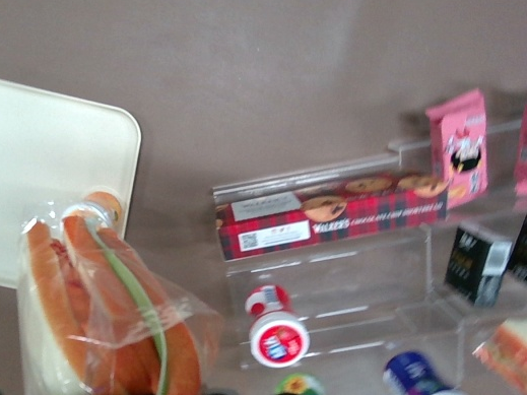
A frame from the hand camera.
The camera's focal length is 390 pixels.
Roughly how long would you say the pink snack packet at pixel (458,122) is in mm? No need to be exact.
116
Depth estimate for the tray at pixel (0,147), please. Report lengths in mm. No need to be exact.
487
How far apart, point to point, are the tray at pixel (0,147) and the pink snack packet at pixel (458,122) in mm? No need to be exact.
534
